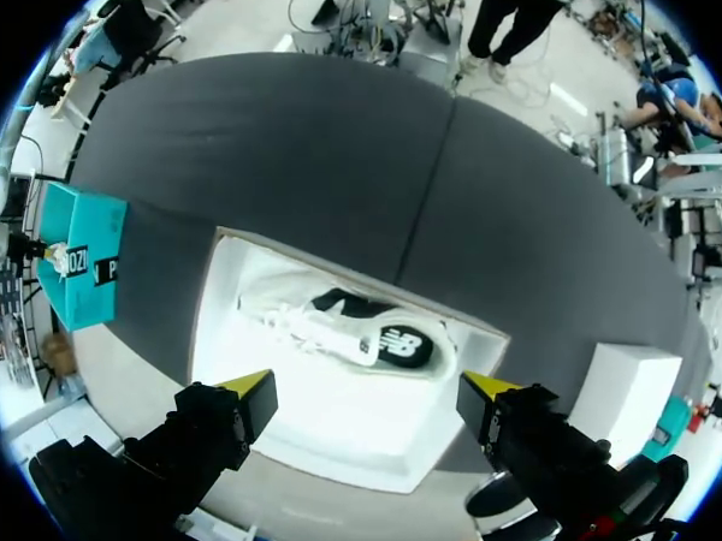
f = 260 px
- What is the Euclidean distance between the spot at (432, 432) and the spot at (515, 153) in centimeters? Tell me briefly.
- roughly 48.3 cm
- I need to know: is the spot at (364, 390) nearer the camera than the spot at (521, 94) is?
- Yes.
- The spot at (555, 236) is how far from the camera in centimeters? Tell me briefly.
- Estimated at 34.8 cm.
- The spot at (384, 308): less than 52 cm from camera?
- Yes.
